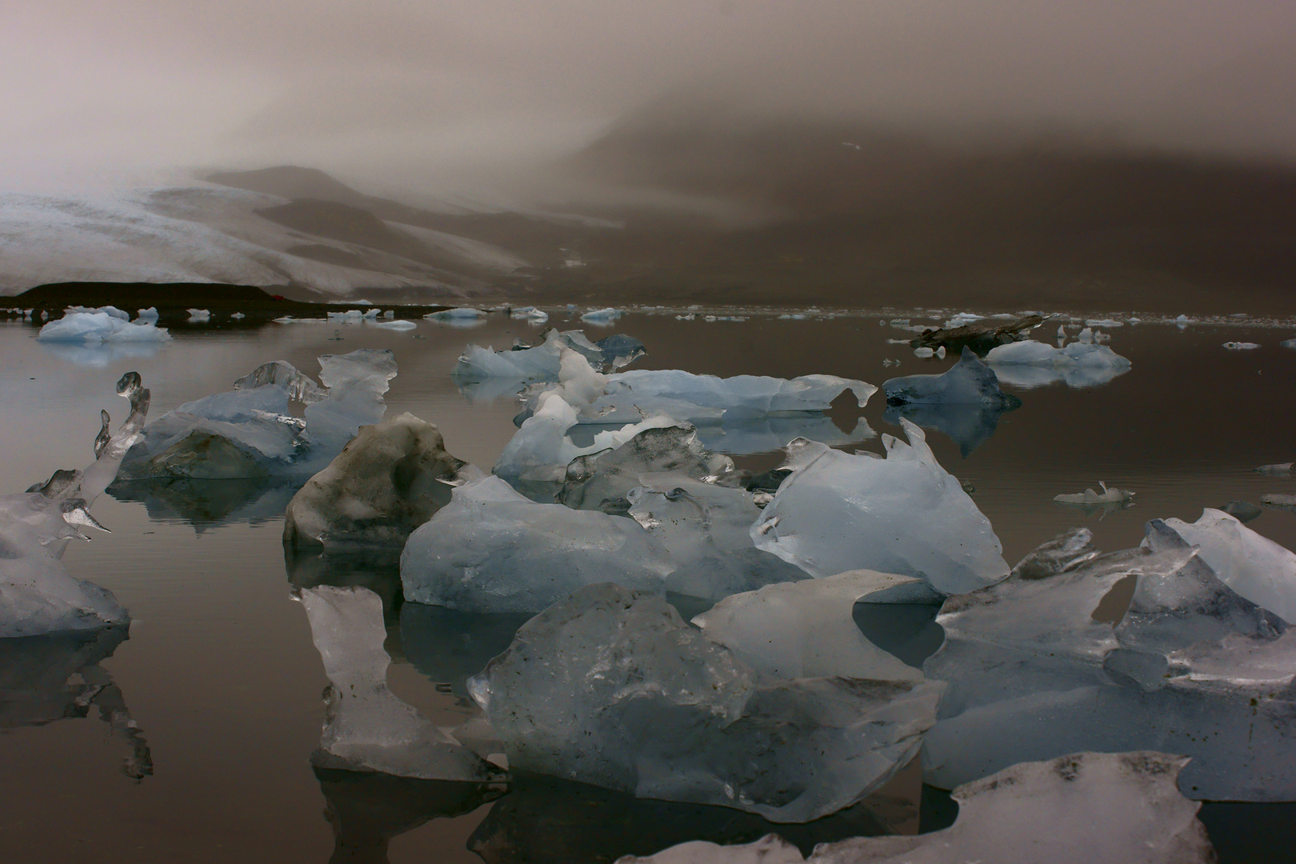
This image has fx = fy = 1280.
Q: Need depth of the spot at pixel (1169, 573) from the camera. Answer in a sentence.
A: It's 14.5 feet away.
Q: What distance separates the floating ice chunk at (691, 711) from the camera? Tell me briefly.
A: Close to 13.8 feet.
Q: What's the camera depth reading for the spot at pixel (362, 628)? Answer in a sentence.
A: It's 15.2 feet away.
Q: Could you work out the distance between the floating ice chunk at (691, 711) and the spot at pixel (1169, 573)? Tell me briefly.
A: Best guess: 5.7 feet.
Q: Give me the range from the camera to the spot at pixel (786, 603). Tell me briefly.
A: About 15.7 feet from the camera.
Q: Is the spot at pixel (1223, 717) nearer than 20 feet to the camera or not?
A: Yep
